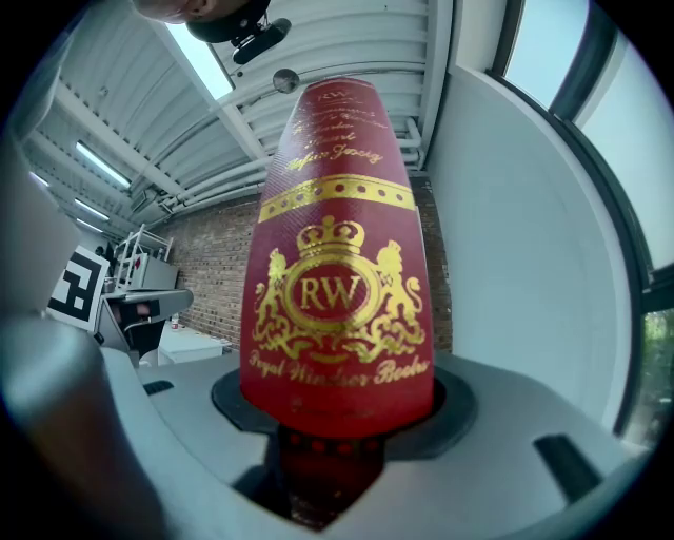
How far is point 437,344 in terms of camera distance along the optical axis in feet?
3.65

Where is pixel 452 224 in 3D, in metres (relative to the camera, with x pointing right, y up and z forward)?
(0.918, 0.355, 1.120)

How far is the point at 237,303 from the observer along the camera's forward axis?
57.60 inches

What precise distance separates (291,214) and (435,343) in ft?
4.83

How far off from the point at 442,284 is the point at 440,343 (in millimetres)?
493

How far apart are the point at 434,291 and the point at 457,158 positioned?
1062 mm

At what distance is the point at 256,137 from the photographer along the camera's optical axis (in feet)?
4.55

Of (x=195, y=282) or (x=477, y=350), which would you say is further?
(x=195, y=282)

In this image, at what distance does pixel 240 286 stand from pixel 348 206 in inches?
70.65

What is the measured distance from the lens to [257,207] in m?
1.76

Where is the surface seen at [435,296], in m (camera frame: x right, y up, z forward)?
(0.800, -0.244, 1.205)

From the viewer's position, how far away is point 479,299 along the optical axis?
80.5cm

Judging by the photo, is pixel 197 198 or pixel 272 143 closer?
pixel 272 143

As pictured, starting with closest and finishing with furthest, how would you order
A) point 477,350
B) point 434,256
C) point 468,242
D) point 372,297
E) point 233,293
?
point 372,297 < point 477,350 < point 468,242 < point 434,256 < point 233,293

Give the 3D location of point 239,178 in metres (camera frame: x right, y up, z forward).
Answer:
(-1.216, 1.079, 1.603)

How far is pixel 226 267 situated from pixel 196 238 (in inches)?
37.78

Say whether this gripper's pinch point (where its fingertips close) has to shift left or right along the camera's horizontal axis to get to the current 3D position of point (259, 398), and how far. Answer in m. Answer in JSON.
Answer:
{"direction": "left", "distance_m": 0.027}

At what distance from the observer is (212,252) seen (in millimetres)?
1717

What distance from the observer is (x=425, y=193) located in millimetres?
1431

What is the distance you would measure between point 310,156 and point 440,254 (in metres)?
1.51

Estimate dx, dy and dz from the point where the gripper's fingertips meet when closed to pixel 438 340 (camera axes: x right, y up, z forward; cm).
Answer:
(81.6, -54.0, 101.1)

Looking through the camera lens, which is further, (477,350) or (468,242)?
(468,242)

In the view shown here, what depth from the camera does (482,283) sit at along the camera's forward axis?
78.2 centimetres

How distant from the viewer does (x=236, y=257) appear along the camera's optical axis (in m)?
1.61

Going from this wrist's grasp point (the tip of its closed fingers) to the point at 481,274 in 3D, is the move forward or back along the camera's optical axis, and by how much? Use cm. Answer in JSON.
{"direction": "forward", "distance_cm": 68.4}

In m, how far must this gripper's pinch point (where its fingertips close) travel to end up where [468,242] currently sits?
1.24

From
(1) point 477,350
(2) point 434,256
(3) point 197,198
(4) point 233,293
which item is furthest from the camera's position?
(3) point 197,198
